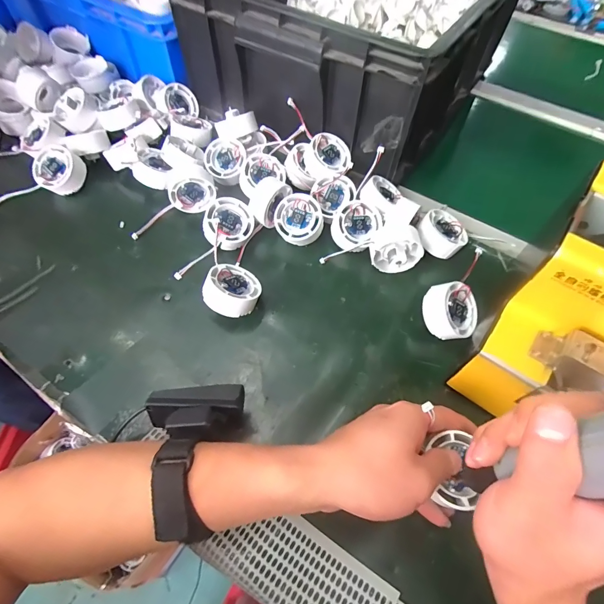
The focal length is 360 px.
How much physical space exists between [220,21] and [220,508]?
1.676 ft

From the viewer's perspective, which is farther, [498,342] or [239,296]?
[239,296]

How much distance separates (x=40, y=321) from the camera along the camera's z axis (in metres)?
0.346

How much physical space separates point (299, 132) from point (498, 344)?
13.59 inches

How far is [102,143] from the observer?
48.2cm

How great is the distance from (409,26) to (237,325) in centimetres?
48.3

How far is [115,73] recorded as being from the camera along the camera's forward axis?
0.581 m

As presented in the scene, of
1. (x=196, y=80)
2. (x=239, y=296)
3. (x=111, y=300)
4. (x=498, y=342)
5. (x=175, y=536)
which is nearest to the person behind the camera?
(x=175, y=536)

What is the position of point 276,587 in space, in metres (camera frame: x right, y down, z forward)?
(-0.018, 0.200, 0.254)

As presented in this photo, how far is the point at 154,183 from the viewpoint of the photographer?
1.487ft

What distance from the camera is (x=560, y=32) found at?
2.461 feet

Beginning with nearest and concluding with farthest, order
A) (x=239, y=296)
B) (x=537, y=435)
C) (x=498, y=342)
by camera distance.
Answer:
(x=537, y=435) < (x=498, y=342) < (x=239, y=296)

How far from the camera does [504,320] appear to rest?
291 millimetres

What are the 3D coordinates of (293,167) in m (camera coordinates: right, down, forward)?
(-0.011, -0.170, 0.458)

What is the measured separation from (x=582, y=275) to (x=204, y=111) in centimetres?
53.1

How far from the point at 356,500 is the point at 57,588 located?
1.012m

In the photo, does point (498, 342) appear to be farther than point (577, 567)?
Yes

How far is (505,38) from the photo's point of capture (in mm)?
795

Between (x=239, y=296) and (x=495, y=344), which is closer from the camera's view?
(x=495, y=344)

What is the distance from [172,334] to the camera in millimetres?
362

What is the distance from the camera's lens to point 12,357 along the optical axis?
13.25 inches

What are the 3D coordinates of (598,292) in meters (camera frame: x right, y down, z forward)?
(0.199, -0.007, 0.243)

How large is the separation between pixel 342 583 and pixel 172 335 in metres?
0.252
